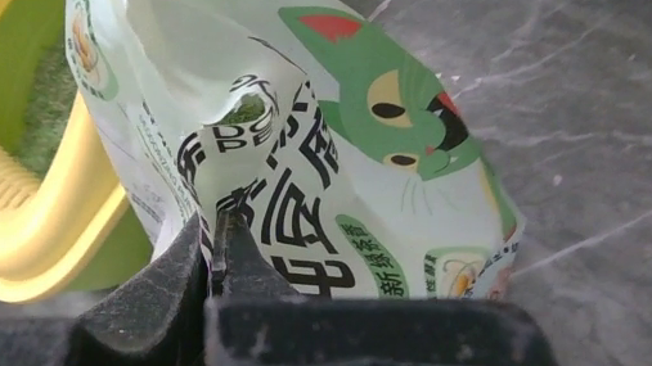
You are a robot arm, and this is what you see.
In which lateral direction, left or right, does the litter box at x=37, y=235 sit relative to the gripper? left
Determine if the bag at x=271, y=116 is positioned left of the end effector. no
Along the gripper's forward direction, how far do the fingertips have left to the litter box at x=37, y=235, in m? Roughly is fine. 0.09
